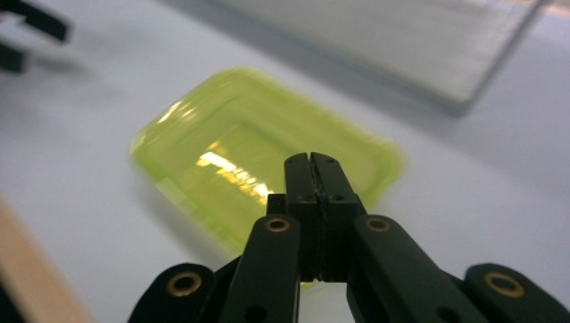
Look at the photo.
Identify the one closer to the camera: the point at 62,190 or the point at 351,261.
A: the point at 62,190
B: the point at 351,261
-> B: the point at 351,261
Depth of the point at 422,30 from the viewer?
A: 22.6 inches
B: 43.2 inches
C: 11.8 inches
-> C: 11.8 inches
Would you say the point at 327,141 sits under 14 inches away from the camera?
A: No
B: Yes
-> B: Yes
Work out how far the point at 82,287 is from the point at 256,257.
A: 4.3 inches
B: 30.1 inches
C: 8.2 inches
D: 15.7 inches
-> C: 8.2 inches
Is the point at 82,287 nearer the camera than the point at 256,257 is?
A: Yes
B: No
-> B: No
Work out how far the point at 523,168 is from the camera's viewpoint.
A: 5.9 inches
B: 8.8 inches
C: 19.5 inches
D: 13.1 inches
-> B: 8.8 inches
